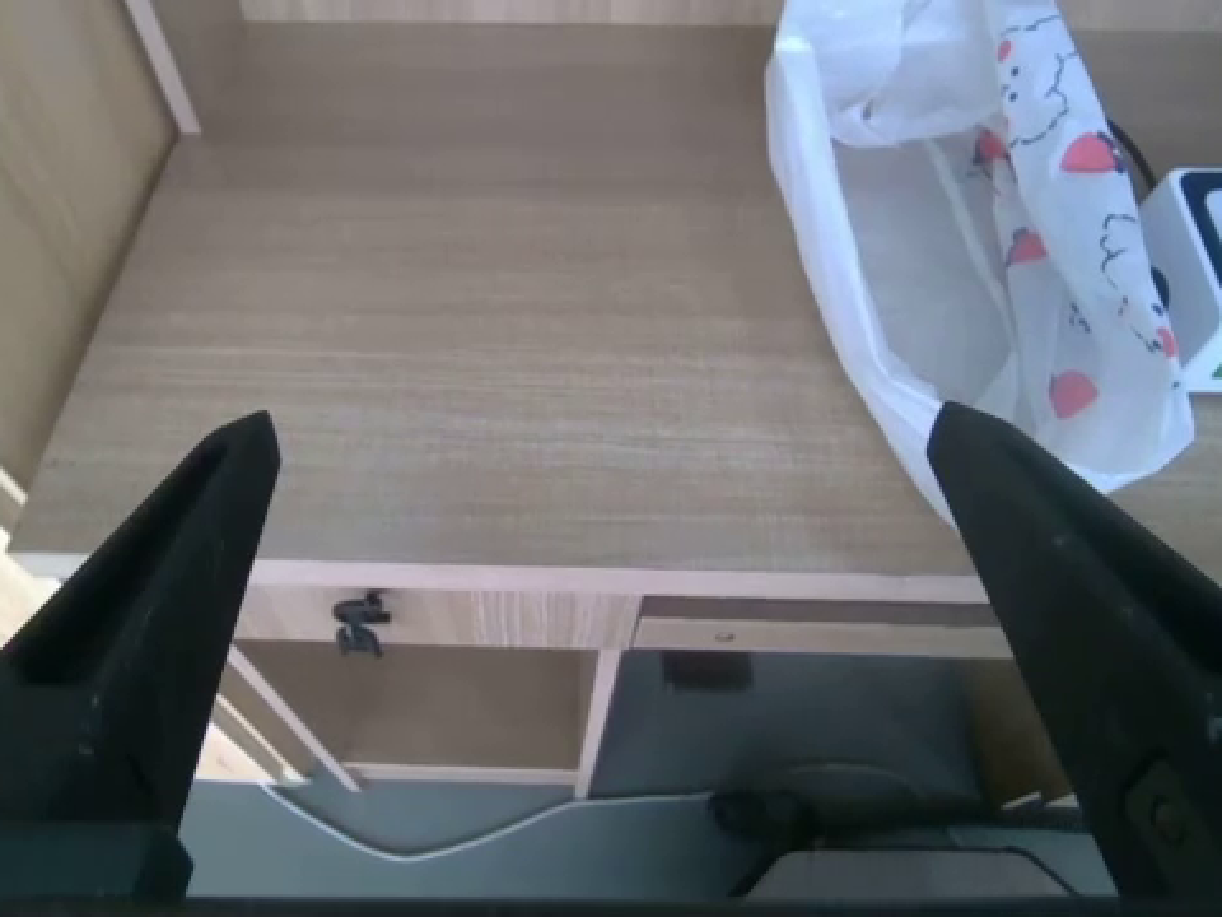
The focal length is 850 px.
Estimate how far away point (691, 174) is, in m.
0.578
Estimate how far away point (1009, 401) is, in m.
0.472
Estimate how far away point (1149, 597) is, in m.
0.089
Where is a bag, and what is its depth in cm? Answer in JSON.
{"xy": [983, 258], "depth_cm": 52.9}
